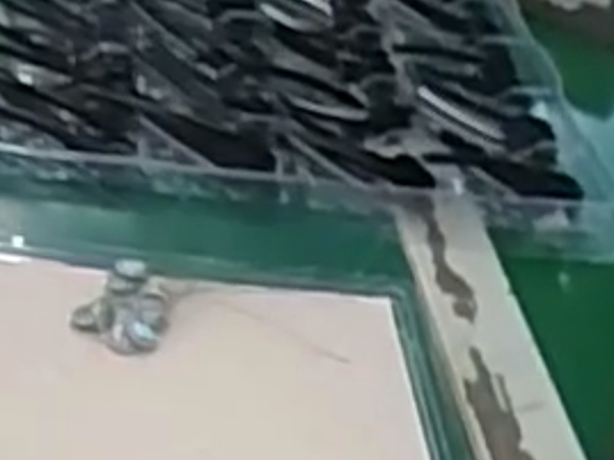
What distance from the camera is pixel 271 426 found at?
0.47 metres

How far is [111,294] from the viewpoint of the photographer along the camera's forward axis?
1.665 ft

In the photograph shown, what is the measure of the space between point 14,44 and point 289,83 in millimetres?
142

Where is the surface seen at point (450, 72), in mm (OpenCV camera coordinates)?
(77, -85, 783)

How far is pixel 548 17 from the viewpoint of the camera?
92.7 cm

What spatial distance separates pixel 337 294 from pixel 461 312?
7.4 cm

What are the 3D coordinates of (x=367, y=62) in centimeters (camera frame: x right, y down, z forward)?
(3.3, -9.1, 78.2)

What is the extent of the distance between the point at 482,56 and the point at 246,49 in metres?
0.14

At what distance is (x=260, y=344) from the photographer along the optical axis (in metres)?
0.51

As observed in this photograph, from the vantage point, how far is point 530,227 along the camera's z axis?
65.8 cm

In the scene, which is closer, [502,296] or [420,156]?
[502,296]

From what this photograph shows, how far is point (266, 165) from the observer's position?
638 mm

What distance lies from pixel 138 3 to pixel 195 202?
0.663 ft

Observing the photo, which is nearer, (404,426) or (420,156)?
(404,426)

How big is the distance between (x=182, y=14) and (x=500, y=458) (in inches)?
14.50

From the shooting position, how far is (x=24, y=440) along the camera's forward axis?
44.2 centimetres

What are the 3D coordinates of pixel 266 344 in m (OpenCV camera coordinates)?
(-0.014, 0.041, 0.507)

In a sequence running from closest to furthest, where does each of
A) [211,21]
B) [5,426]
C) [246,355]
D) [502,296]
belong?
[5,426], [246,355], [502,296], [211,21]

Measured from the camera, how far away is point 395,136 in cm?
71.1

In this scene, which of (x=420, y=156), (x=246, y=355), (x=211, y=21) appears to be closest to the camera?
(x=246, y=355)

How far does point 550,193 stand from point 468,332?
0.11 m

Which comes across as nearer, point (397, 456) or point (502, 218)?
point (397, 456)

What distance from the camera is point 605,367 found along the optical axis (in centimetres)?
75.6
